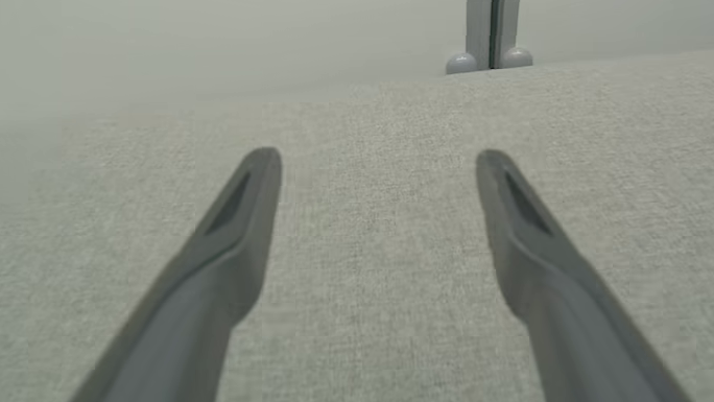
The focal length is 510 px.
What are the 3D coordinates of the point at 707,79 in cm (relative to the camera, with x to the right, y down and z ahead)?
(22.0, -7.5, 29.5)

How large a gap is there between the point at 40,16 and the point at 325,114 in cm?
46.7

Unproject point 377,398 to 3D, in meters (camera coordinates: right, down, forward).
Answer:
(0.007, 0.062, 0.170)

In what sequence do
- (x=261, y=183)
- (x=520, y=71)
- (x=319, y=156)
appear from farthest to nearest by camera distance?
1. (x=520, y=71)
2. (x=319, y=156)
3. (x=261, y=183)

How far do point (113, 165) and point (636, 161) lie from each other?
0.928 ft

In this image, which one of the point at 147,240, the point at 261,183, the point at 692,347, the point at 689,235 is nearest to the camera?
the point at 261,183

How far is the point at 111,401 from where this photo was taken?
6.0 cm

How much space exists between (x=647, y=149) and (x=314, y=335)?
181mm

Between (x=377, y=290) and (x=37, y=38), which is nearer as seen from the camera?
(x=377, y=290)

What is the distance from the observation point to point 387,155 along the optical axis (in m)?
0.267

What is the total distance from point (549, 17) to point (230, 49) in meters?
0.393

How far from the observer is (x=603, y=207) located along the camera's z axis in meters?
0.214

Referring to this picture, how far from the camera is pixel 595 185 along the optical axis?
225 millimetres

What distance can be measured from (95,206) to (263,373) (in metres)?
0.145

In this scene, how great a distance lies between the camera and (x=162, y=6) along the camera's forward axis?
22.60 inches

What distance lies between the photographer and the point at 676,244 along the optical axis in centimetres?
19.4

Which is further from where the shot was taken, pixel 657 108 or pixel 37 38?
pixel 37 38

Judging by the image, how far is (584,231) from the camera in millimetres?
206

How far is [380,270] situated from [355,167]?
0.238ft

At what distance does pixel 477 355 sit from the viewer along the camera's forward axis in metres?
0.175

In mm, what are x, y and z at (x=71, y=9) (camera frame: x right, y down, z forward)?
(-330, -220, 577)

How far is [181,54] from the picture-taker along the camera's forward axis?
614mm
